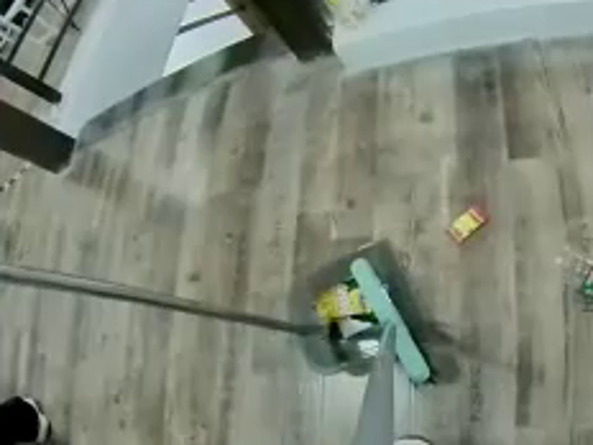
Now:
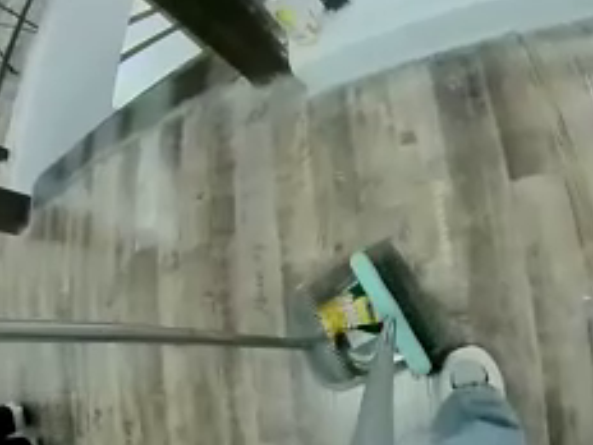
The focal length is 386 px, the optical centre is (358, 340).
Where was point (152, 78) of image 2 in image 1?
[205, 50]
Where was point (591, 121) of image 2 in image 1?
[588, 118]
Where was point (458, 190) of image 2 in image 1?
[463, 164]
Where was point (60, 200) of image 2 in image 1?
[102, 145]
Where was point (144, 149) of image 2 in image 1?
[190, 106]
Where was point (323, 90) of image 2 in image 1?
[358, 71]
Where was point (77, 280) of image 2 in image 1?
[108, 216]
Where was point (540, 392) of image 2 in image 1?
[513, 346]
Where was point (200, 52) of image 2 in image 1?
[253, 33]
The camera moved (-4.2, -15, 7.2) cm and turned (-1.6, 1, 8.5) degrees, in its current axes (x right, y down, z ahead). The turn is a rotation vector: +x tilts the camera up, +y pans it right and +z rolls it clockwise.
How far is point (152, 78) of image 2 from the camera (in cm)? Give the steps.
Same point in image 1: (205, 50)
Lens distortion: too large to triangulate
Estimated depth ≈ 233.9 cm
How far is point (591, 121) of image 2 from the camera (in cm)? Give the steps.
Same point in image 1: (588, 118)
Lens distortion: too large to triangulate
Estimated depth ≈ 63.9 cm
